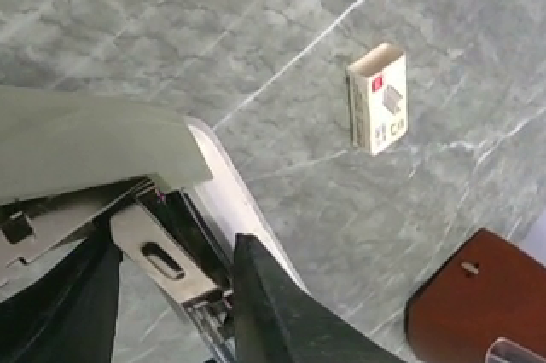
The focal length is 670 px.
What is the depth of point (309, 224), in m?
0.403
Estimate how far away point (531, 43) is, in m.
0.471
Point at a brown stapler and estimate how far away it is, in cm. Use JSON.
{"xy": [490, 295], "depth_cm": 51.8}
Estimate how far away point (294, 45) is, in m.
0.325
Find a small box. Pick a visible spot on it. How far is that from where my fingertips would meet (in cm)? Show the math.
Where the fingertips would meet: at (175, 243), depth ≈ 14.9 cm
Small box: at (377, 99), depth ≈ 36.0 cm
Ahead = object depth - fingertip depth = 36.0 - 14.9 = 21.1 cm
Right of the fingertips ≈ 10.0 cm
Down from the fingertips ≈ -5.3 cm
Straight-line distance = √(ahead² + right² + down²) = √(21.1² + 10.0² + (-5.3)²) = 23.9 cm
